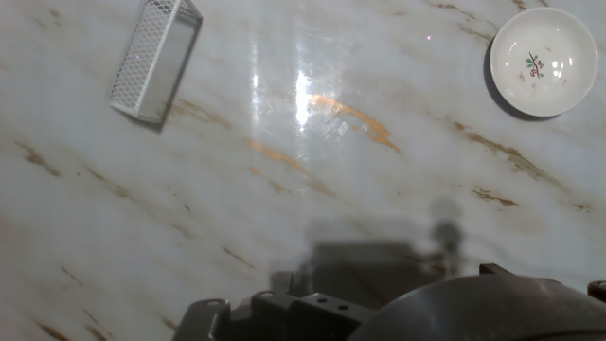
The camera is 425 millimeters above the table.
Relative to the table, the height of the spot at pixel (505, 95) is 15 millimeters.
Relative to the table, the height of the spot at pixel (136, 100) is 58 millimeters.
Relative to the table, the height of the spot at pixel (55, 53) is 0 millimeters.
